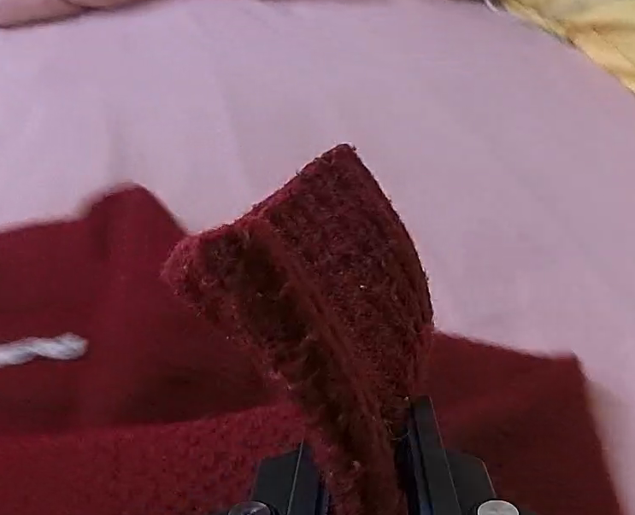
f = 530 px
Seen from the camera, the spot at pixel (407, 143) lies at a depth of 398 mm.
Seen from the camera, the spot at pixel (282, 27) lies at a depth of 579 mm.
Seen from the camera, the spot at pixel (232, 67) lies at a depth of 492 mm.
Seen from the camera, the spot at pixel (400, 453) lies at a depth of 94 mm.
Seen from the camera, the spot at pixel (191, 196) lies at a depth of 344 mm.
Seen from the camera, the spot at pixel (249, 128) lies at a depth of 407 mm.
